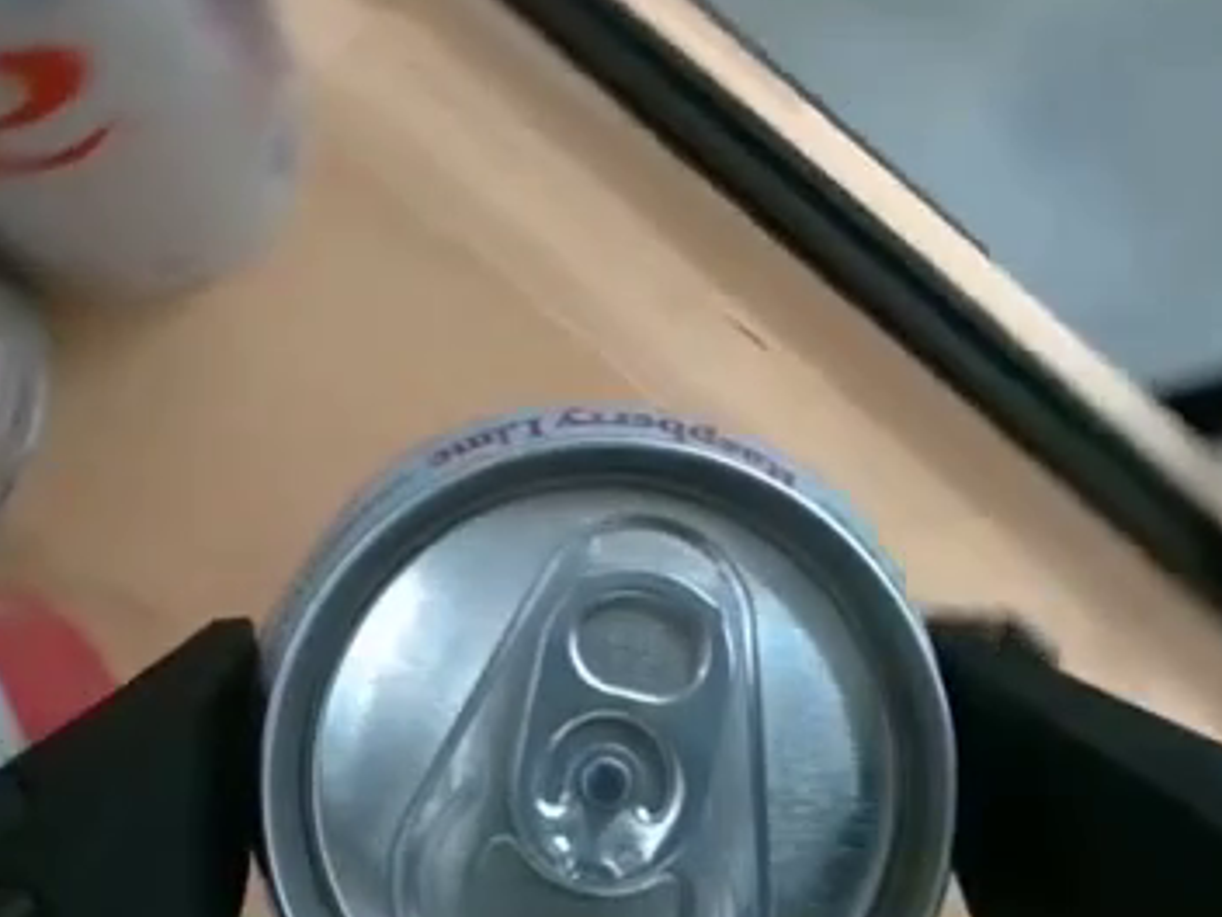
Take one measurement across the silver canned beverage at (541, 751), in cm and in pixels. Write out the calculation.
Physical span ≈ 5.4 cm
Edges: (265, 748), (952, 757)
Span in the image = √((952 − 265)² + (757 − 748)²) = 687 px
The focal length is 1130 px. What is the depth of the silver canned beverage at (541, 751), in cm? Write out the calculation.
Depth = focal length × physical span / span in the image = 1130 × 5.4 / 687 = 8.9 cm
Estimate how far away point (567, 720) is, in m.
0.089
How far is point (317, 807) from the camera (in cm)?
8.7
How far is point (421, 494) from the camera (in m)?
0.088
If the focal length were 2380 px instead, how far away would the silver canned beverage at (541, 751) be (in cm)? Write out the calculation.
Depth = focal length × physical span / span in the image = 2380 × 5.4 / 687 = 18.7 cm
